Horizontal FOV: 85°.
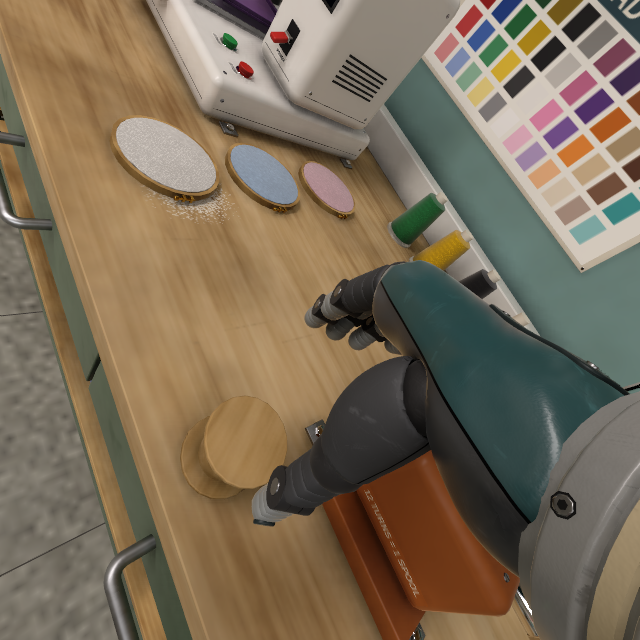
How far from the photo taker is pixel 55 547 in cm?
77.8

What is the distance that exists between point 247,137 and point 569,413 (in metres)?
0.579

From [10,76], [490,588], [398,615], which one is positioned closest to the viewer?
[490,588]

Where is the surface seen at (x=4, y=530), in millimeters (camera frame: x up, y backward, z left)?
(-451, -744, 675)

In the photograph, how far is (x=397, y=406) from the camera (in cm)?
9.5

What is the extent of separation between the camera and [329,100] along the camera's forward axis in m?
0.562

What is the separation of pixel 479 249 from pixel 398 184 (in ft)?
0.777

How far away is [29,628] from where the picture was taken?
700mm

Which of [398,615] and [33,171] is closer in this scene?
[398,615]

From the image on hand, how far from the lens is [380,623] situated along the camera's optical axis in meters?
0.281

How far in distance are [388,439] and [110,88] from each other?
50.6 centimetres

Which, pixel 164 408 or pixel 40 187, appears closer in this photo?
pixel 164 408

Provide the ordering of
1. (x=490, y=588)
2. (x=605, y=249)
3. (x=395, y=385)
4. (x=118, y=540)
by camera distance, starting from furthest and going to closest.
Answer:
(x=118, y=540) → (x=605, y=249) → (x=490, y=588) → (x=395, y=385)

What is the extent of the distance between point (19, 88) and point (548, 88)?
0.800m

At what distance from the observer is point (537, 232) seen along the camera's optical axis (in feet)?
2.255

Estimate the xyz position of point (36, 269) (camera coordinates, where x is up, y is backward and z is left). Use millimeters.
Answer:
(120, -827, 675)

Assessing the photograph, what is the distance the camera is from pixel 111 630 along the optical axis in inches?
30.21

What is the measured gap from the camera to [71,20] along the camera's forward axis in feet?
1.385

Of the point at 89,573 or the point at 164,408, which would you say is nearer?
the point at 164,408

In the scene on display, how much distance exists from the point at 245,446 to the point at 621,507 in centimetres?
22.0

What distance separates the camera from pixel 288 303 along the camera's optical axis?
0.410m

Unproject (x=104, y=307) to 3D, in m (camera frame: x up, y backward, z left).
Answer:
(0.010, -0.278, 0.173)

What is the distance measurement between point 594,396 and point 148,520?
13.30 inches
